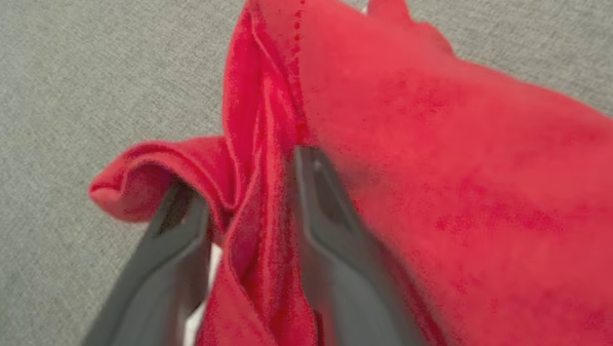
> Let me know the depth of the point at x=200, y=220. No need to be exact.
9 cm, roughly.
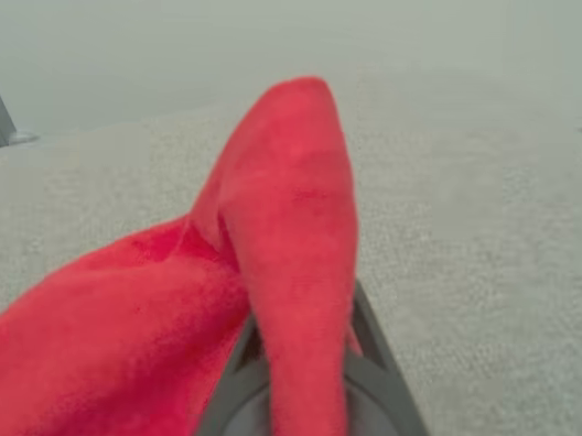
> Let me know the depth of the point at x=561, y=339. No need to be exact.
22 cm, roughly.
